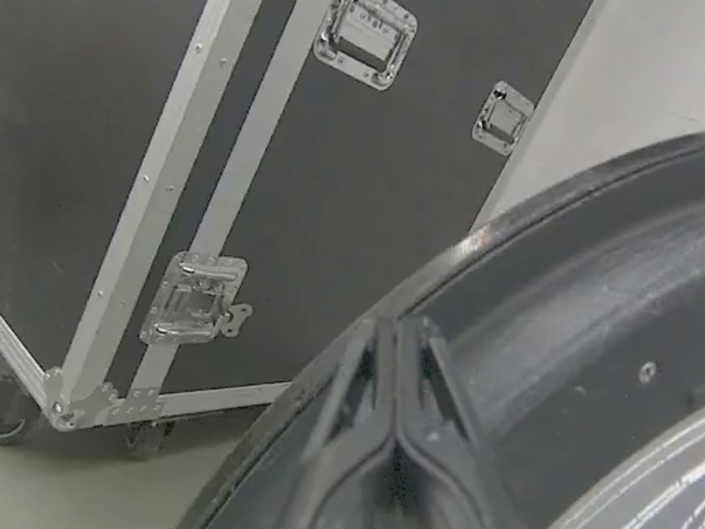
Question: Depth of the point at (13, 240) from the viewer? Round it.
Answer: 0.98 m

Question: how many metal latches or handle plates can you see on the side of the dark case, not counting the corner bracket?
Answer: there are three metal fittings like that on the case.

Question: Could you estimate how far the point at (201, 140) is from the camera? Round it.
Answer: 0.79 m

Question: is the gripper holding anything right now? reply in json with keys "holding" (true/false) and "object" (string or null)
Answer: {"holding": false, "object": null}

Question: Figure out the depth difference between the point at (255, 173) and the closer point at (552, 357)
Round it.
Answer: 0.69 m

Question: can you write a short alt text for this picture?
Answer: a closed gripper hovers by a dark round object with a raised rim, with a dark metal-edged flight case behind it.

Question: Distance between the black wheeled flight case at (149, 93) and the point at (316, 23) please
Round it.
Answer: 0.21 m

